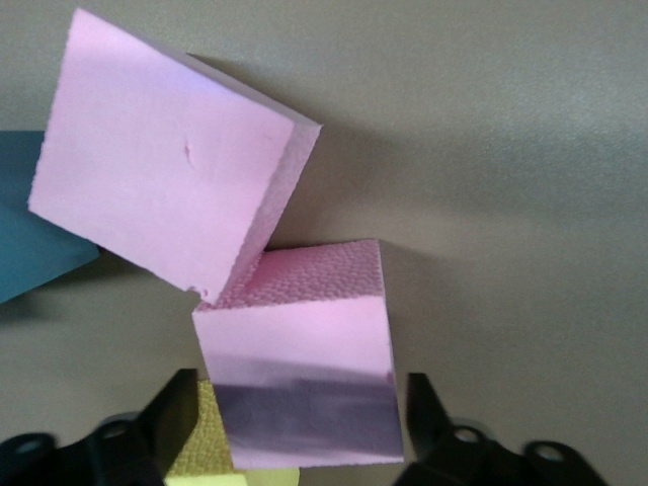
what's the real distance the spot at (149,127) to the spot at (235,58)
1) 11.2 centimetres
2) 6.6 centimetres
2
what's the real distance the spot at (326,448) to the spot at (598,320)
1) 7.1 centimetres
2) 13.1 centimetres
2
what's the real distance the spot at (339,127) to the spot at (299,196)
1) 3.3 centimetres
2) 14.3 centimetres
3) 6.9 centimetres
1
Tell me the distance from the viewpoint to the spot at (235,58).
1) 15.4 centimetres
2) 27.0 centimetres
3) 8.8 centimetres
1
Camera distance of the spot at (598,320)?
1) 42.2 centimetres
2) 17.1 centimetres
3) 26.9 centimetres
2
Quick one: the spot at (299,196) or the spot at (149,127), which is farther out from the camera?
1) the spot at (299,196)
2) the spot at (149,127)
1
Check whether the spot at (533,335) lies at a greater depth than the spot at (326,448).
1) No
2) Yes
2
